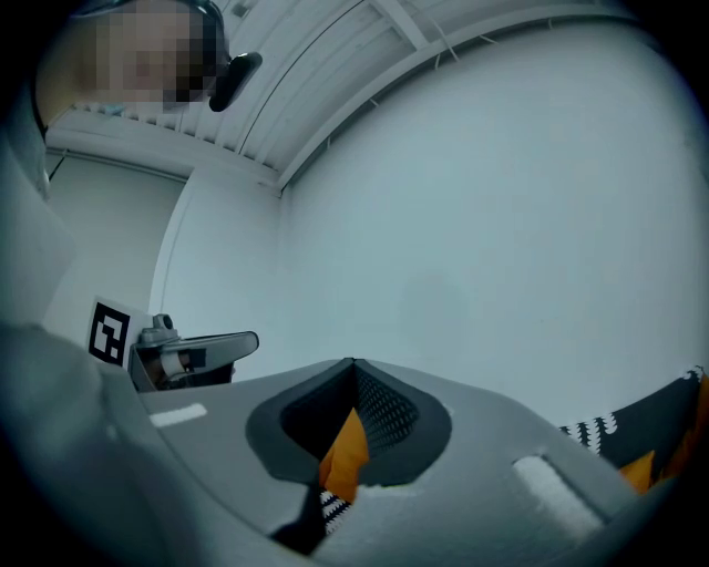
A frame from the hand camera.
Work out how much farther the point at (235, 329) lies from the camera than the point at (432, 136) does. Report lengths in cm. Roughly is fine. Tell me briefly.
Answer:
Looks like 44 centimetres.
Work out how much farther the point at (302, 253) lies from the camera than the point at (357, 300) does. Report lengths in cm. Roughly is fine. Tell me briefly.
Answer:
Looks like 41 centimetres.
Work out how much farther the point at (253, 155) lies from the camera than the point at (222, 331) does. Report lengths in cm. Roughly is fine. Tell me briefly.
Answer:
Looks like 35 centimetres.
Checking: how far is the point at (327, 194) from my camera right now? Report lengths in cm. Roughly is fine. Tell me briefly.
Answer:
I'd say 116 centimetres.
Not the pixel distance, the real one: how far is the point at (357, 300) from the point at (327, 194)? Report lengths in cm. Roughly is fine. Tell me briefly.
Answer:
Close to 84 centimetres.
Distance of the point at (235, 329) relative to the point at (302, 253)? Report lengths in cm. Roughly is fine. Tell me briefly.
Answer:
Close to 79 centimetres.
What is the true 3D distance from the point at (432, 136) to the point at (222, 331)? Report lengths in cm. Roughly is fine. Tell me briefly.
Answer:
Roughly 179 centimetres in a straight line.
